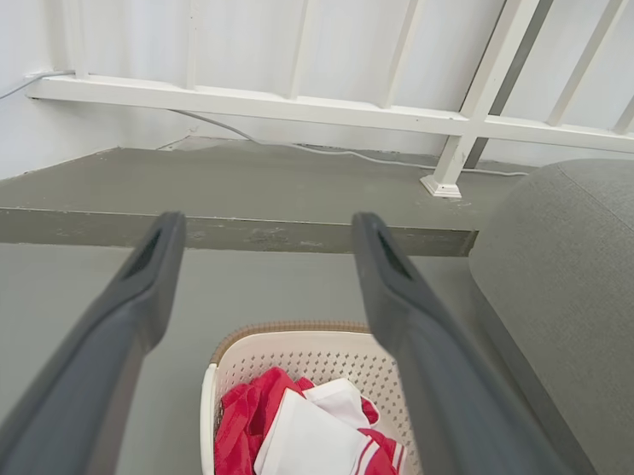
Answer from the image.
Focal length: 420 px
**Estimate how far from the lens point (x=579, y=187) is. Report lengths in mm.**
Depth: 580 mm.

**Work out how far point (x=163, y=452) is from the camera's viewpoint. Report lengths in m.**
That's 0.487 m.

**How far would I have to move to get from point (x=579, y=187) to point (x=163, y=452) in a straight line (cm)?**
They're about 61.6 cm apart.

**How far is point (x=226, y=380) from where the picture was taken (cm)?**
About 48.9 cm from the camera.

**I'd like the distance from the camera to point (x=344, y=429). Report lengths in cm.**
Roughly 49.9 cm from the viewpoint.

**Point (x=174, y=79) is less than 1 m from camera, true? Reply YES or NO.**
YES

